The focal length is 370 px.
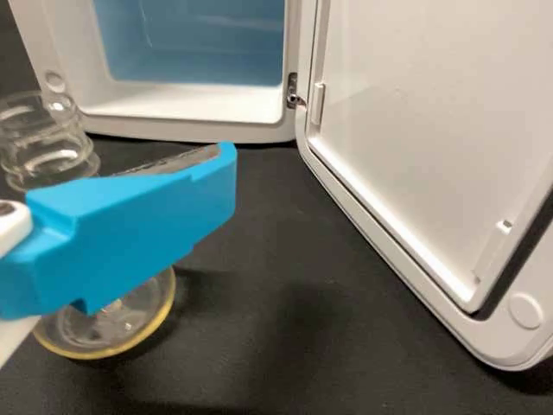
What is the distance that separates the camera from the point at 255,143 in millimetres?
416

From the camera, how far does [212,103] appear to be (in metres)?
0.426

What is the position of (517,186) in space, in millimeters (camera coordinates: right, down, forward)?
(107, -9, 169)

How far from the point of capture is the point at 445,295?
0.720 ft

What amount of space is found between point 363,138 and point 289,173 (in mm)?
109

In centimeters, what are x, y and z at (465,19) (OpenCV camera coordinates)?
(8.9, -8.9, 18.1)

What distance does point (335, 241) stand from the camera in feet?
0.971

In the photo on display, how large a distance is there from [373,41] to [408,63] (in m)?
0.041

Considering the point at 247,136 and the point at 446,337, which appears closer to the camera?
the point at 446,337

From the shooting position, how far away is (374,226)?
27.4cm

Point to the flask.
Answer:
[45,143]

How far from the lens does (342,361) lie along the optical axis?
213mm

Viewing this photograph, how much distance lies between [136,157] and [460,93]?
0.995 ft

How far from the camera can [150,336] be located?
8.67 inches

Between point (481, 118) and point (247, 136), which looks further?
point (247, 136)

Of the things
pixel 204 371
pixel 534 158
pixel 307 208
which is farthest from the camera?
pixel 307 208

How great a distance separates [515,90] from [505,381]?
0.512 ft

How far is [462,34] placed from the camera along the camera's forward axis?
184 mm
